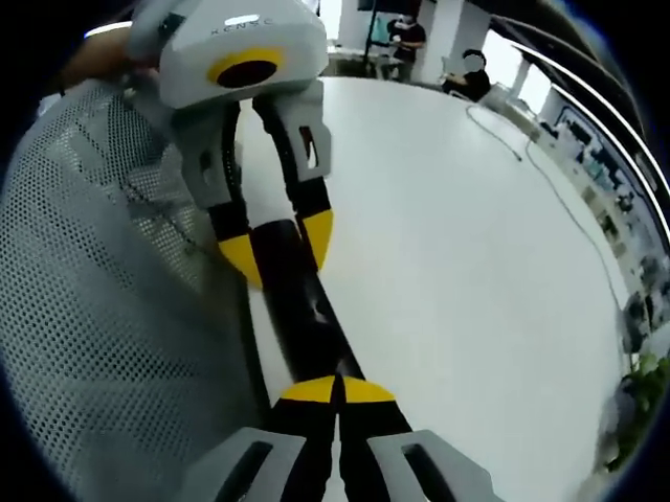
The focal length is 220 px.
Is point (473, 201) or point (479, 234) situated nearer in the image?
point (479, 234)

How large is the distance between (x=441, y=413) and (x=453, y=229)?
181 mm

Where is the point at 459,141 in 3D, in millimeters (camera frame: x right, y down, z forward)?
(244, -254, 334)

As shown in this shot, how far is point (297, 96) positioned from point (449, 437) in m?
0.251

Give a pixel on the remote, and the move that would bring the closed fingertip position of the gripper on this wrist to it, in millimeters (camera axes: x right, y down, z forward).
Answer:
[304, 319], offset (-33, -21, 22)

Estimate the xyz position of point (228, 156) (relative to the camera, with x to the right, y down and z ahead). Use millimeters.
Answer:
(-66, -70, 112)

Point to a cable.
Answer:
(541,170)

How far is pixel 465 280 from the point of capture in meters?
0.183

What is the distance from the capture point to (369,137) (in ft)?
0.941

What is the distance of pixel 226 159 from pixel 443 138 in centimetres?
38.9

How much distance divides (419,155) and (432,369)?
0.929ft

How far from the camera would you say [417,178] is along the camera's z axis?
0.248m

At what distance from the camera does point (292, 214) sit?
7.75 inches

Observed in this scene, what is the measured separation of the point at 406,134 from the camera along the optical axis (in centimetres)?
31.1

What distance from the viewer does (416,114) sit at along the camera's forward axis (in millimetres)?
374

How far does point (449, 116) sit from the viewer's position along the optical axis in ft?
1.361

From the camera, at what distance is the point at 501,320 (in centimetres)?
16.6

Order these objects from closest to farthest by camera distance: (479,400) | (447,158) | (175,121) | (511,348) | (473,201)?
(175,121), (479,400), (511,348), (473,201), (447,158)

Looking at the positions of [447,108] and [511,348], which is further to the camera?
[447,108]
